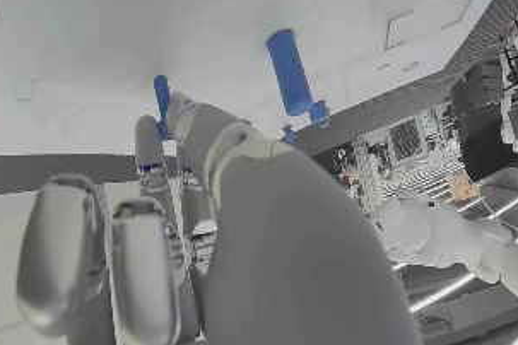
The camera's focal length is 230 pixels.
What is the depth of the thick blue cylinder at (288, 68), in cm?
10.8
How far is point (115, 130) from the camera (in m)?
0.178
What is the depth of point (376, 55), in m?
0.166
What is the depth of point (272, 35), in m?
0.116
